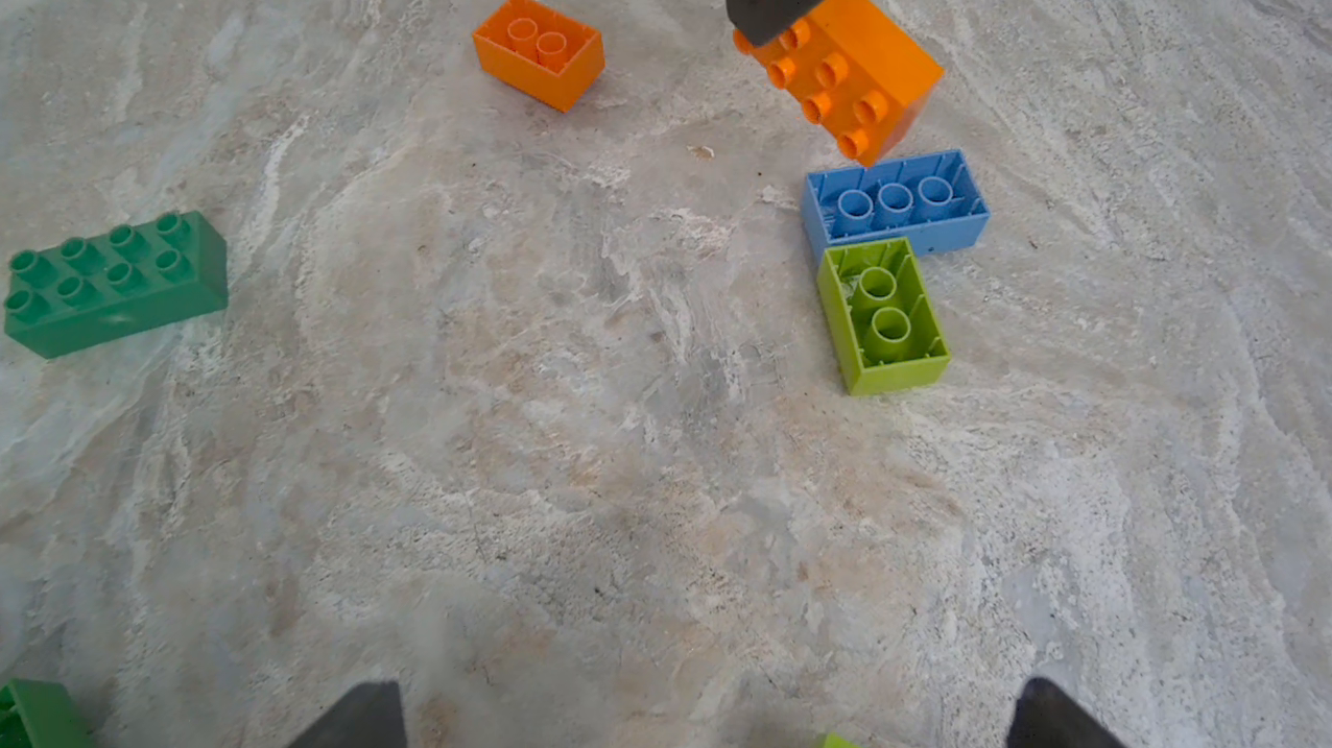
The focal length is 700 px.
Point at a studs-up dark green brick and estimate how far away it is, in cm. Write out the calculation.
Position in the image: (96, 290)
Endpoints: (101, 237), (128, 334)
Size in the image = √((128 − 101)² + (334 − 237)²) = 101 px
Real size ≈ 3.6 cm
Depth = focal length × real size ÷ size in the image = 700 × 3.6 ÷ 101 = 25.0 cm
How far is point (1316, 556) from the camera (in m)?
0.221
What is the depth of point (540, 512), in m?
0.228
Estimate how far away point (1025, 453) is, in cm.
23.5
